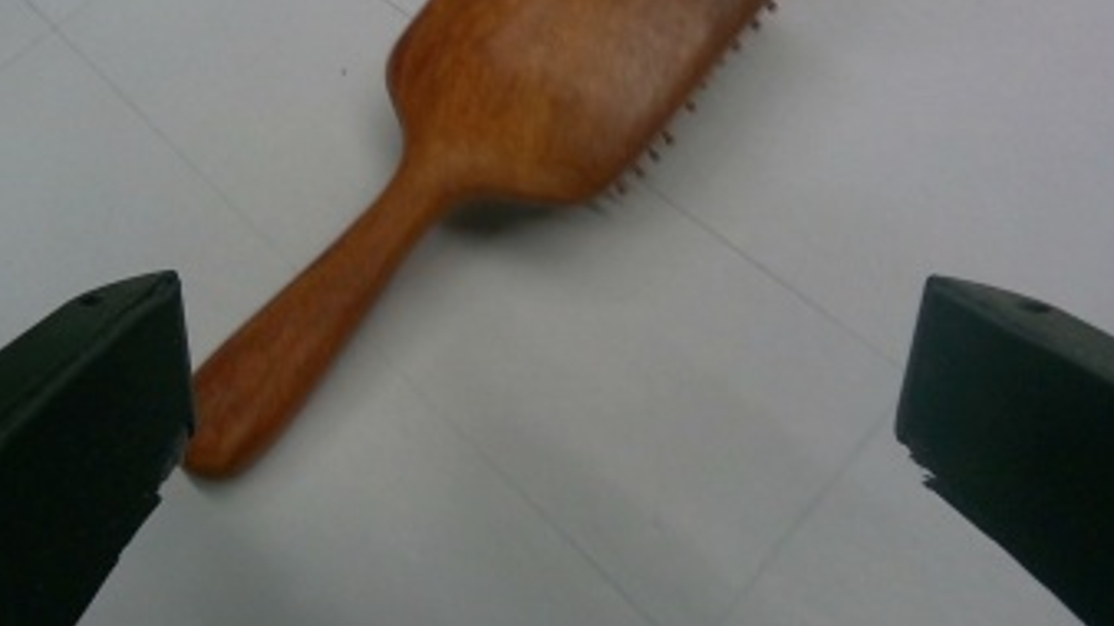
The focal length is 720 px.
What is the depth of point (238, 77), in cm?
25.6
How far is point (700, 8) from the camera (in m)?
0.188
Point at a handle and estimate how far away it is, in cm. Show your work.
Position in the image: (271, 360)
Edges: (185, 466), (427, 183)
Apparent size = √((427 - 185)² + (466 - 183)²) = 372 px
Physical size ≈ 9.9 cm
Depth = focal length · physical size / apparent size = 720 · 9.9 / 372 = 19.2 cm
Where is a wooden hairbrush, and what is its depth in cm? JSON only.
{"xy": [558, 51], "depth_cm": 19.0}
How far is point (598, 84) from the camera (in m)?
0.187
